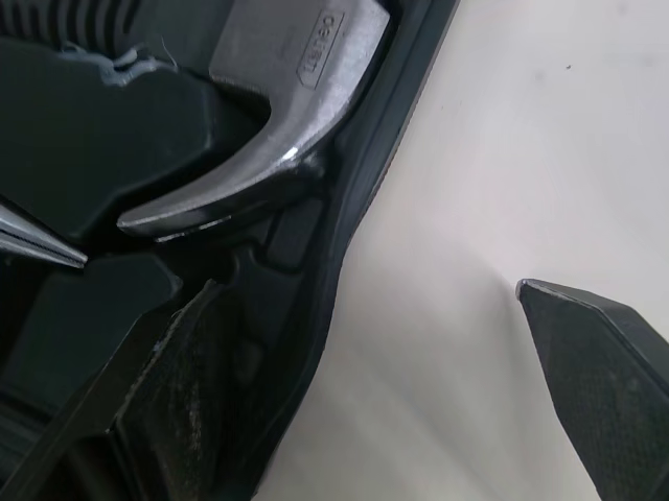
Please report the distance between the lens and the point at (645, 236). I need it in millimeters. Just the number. 109
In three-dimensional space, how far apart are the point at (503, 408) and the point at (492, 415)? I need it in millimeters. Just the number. 3
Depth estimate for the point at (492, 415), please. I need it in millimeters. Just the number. 101
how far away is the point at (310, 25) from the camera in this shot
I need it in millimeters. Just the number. 92
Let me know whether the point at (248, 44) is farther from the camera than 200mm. no
